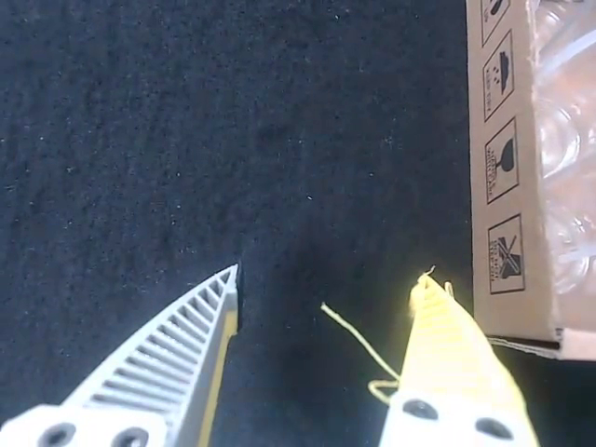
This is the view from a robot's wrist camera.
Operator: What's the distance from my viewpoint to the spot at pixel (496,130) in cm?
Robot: 14.4 cm
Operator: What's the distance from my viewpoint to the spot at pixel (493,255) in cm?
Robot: 14.0 cm
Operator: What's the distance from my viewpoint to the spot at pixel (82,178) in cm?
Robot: 16.9 cm
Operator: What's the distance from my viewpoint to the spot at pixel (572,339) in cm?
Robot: 10.0 cm
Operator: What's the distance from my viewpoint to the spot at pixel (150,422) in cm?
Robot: 7.2 cm
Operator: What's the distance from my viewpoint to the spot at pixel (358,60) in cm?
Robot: 18.2 cm
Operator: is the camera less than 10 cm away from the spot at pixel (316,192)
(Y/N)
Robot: N
